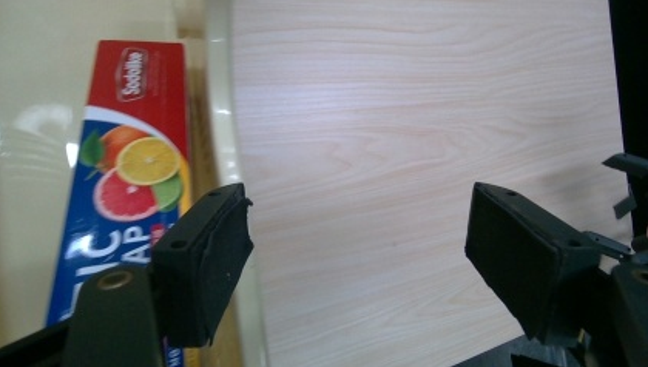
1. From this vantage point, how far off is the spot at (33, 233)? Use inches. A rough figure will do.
9 in.
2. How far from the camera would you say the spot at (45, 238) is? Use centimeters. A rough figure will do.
Roughly 24 cm from the viewpoint.
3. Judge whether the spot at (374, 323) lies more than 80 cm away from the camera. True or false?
false
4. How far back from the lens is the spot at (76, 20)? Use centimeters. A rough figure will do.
It's 25 cm away.
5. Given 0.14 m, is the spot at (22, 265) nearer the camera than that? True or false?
false
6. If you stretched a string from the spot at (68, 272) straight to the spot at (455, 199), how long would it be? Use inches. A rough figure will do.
About 14 in, straight-line.
